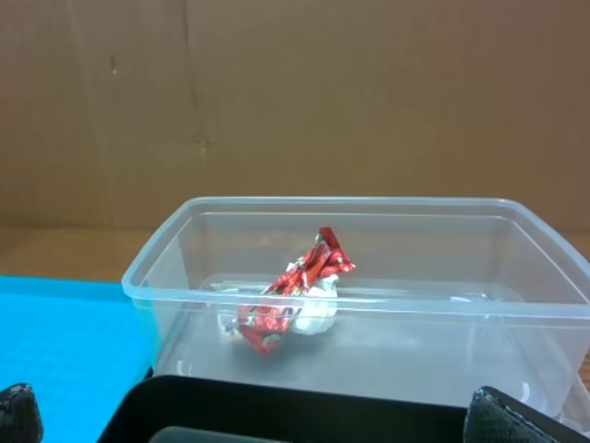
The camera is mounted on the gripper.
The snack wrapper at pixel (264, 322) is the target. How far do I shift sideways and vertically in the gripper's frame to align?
You'd move 0.8 centimeters right and 9.7 centimeters down.
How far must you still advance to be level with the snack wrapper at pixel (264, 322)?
Estimated 17.5 centimeters.
